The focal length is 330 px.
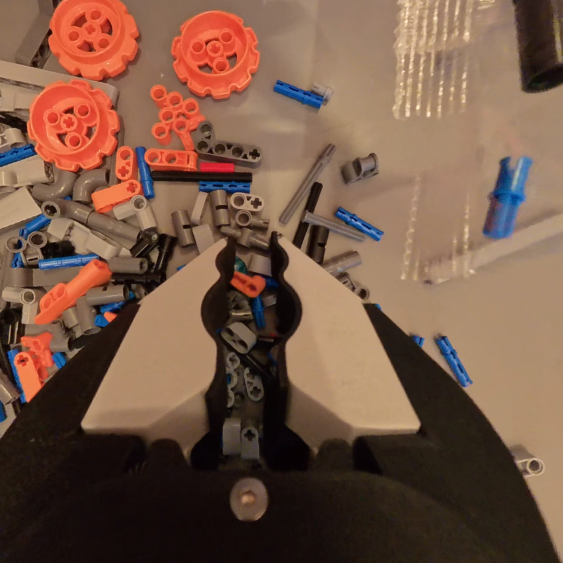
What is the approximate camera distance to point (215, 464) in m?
0.148

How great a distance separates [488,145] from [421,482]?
0.165 metres

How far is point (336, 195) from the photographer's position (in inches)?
6.26

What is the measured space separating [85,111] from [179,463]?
15.6 centimetres

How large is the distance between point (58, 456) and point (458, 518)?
0.065 metres

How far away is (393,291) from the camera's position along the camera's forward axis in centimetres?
16.1

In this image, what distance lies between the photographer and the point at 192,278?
10.1 cm

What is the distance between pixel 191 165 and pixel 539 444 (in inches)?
8.03

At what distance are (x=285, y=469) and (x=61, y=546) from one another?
0.122 meters

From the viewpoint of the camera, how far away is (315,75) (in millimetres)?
159

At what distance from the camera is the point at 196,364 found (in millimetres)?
75

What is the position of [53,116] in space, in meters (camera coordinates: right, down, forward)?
(-0.104, -0.075, 0.137)

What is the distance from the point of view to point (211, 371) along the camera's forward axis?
2.88 inches

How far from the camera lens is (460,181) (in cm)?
16.5

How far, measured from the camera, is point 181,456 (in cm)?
5.7

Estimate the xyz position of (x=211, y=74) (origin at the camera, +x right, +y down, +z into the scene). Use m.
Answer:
(-0.032, -0.092, 0.140)

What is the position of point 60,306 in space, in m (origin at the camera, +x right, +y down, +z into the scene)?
(-0.098, 0.010, 0.136)
